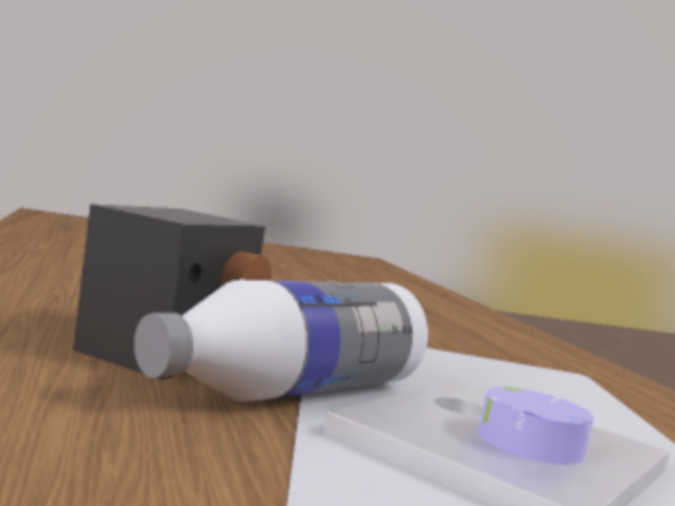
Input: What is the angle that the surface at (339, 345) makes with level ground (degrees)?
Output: 82
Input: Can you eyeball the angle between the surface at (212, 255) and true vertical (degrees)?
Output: 0
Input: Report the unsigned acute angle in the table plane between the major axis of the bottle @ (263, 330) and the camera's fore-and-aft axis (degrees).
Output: 42
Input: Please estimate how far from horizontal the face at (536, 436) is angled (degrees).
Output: 90
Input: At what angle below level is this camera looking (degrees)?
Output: 5
